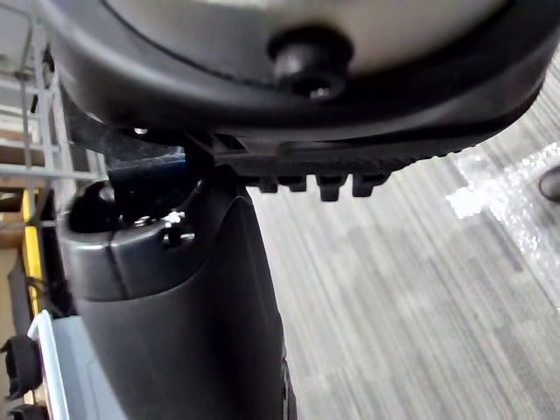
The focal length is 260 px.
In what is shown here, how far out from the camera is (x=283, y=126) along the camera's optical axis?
0.056 m

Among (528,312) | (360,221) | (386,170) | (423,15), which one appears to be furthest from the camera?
(360,221)

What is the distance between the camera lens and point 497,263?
53.9 cm

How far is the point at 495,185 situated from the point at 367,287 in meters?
0.364

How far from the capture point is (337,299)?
2.431 ft

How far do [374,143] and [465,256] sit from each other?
627 mm

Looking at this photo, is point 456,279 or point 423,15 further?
point 456,279

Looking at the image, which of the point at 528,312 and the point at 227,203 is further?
the point at 528,312

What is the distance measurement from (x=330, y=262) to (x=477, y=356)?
378 mm

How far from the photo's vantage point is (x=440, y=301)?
23.34 inches

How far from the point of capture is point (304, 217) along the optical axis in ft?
2.674

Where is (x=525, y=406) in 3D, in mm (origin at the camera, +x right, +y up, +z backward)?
(471, -379, -503)

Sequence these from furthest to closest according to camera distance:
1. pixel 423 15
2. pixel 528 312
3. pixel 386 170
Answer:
pixel 528 312, pixel 386 170, pixel 423 15

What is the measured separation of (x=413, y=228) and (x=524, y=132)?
280 mm

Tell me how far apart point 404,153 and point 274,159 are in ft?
0.123

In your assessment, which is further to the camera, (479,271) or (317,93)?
(479,271)

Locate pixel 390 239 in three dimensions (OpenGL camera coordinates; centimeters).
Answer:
(26.0, -6.4, -65.8)

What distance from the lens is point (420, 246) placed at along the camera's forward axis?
61.9 centimetres

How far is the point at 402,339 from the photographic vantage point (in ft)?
2.091

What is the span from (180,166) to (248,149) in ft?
0.059

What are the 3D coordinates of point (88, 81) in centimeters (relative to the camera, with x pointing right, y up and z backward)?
(-3.8, 2.6, -5.1)

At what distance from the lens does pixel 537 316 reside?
502 millimetres

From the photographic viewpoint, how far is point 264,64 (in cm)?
4.9
